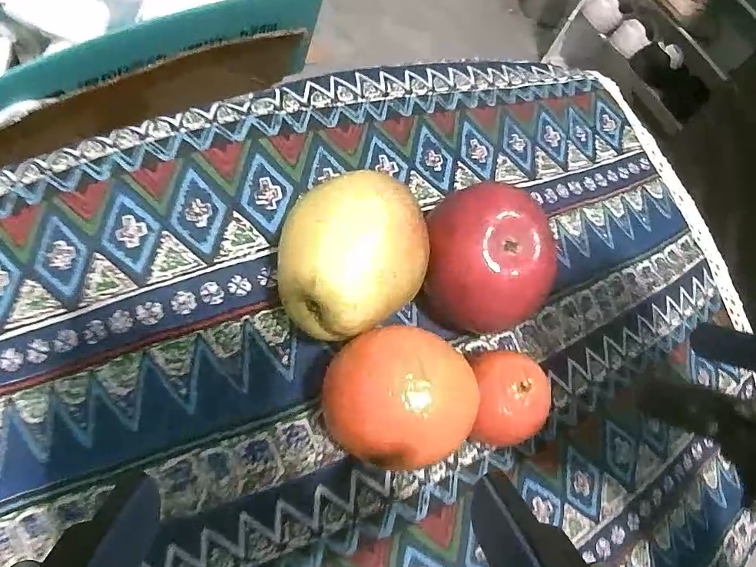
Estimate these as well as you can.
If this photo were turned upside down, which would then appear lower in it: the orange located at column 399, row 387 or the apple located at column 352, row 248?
the apple
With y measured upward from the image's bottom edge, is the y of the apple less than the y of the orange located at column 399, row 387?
no
